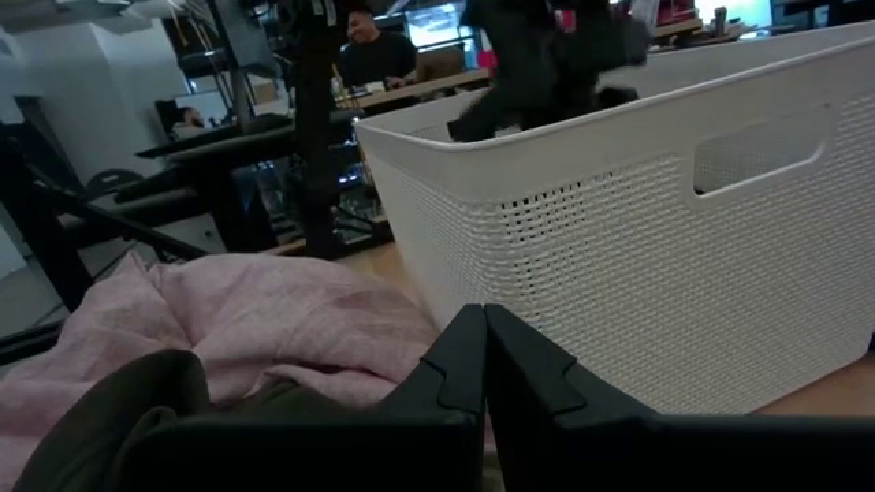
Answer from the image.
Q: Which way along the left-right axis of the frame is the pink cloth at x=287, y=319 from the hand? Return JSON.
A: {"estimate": "left"}
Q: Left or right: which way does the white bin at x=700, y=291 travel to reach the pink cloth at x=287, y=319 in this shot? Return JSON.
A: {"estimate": "left"}
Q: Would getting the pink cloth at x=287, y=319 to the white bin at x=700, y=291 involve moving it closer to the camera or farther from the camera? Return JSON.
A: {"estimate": "closer"}
